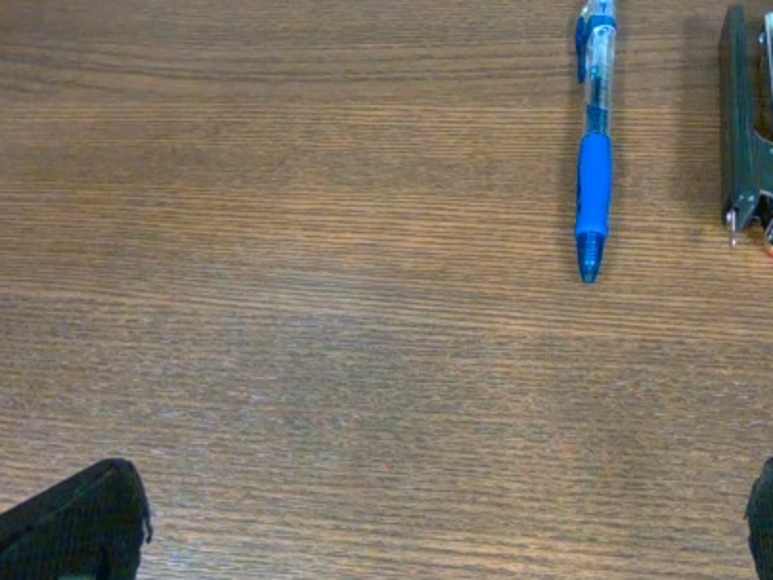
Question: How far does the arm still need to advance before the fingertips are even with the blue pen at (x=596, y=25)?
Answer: 19.8 cm along the approach axis.

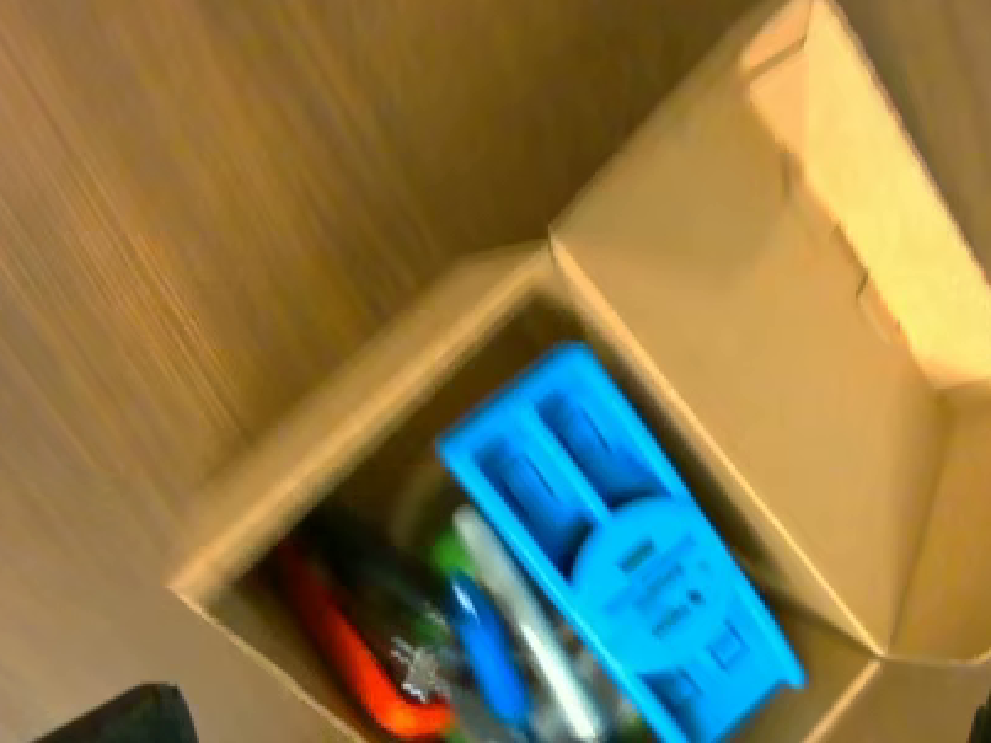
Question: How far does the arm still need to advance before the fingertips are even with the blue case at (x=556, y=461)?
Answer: 13.4 cm along the approach axis.

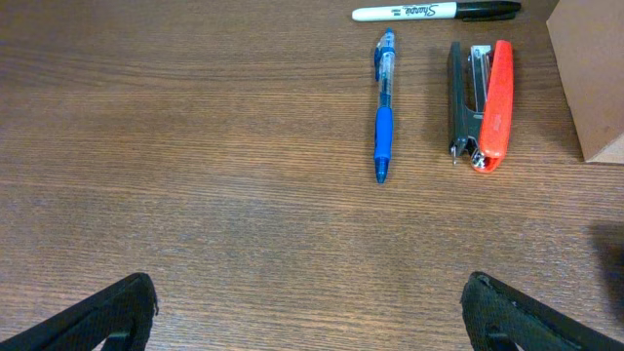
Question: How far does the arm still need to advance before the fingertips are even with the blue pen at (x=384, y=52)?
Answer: 19.8 cm along the approach axis.

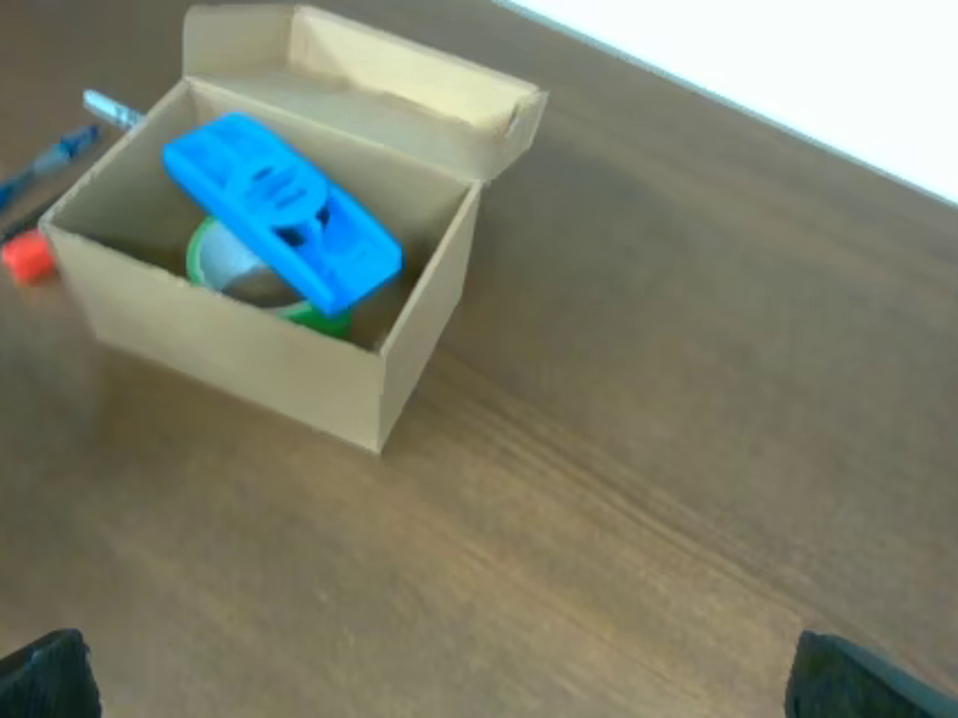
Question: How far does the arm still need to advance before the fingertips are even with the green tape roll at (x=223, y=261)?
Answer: 34.1 cm along the approach axis.

